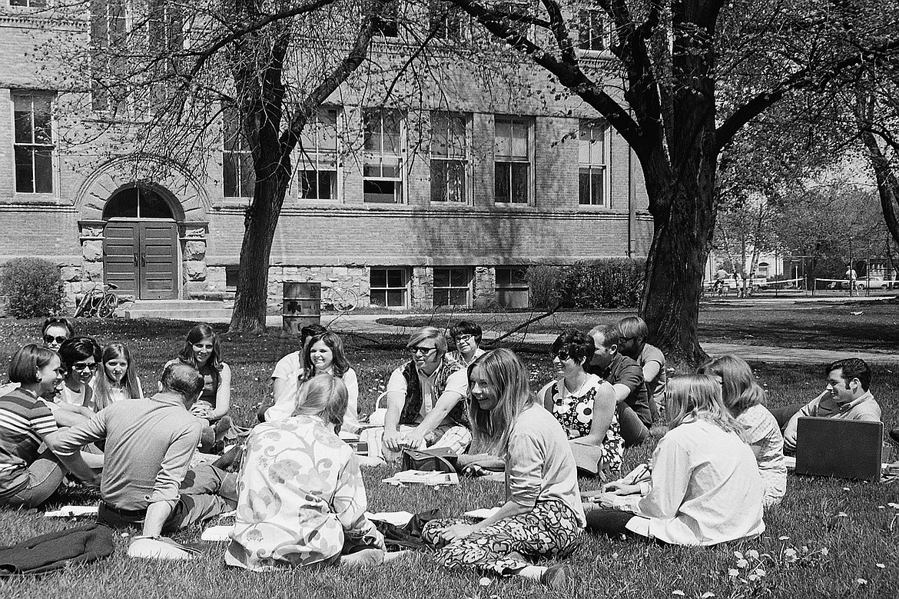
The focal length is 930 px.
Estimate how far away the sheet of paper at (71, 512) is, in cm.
599.6
